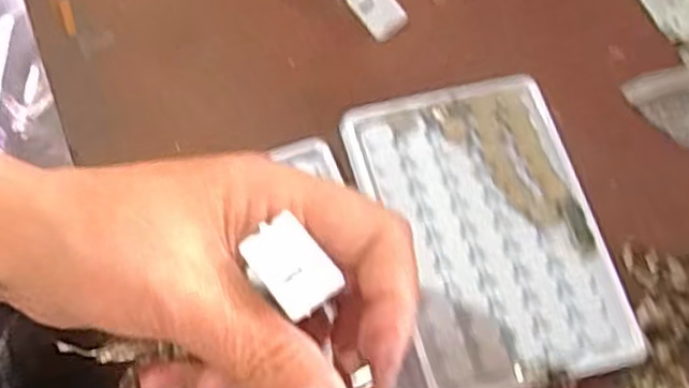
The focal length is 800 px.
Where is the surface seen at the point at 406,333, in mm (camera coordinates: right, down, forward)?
(17, 41, 244)

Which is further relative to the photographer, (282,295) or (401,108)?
(401,108)

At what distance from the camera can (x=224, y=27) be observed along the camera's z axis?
1.281 ft

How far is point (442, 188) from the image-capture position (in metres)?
0.365

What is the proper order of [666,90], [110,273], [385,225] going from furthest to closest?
[666,90], [385,225], [110,273]

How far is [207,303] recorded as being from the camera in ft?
0.754

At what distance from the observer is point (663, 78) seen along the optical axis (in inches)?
15.72

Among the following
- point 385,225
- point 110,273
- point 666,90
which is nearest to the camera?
point 110,273

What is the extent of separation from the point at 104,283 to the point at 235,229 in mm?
43

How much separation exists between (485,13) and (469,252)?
5.36 inches

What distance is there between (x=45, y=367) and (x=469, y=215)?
0.332m

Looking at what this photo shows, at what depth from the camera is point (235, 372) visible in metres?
0.233

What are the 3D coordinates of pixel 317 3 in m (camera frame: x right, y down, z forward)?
(-0.014, -0.096, 0.398)

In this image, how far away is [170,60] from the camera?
381mm

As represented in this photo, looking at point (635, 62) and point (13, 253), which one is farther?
point (635, 62)

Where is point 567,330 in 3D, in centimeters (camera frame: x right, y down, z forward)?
(9.2, 5.6, 35.4)

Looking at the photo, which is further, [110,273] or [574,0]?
[574,0]

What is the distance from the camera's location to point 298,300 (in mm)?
236

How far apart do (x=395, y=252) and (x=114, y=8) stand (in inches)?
8.49

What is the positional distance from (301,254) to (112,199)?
0.059m

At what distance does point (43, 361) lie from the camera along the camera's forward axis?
1.762ft

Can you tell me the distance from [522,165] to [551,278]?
0.168ft

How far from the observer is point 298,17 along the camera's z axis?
396 mm
